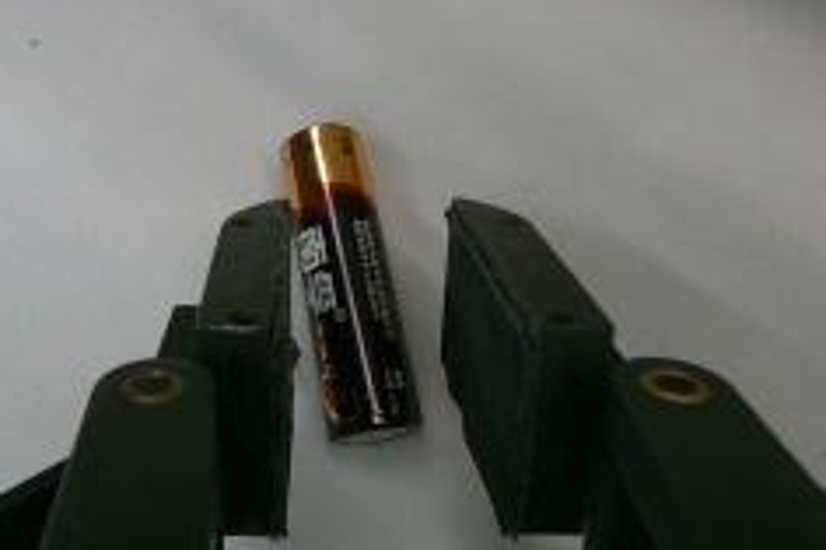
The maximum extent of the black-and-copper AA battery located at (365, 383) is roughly 2 in.
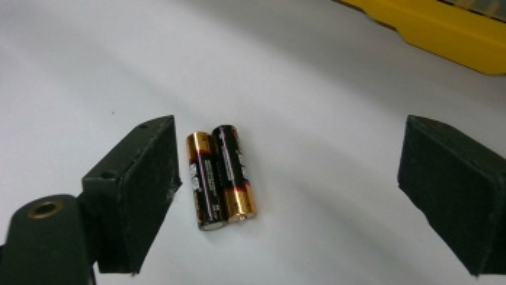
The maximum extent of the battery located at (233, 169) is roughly 2 in.
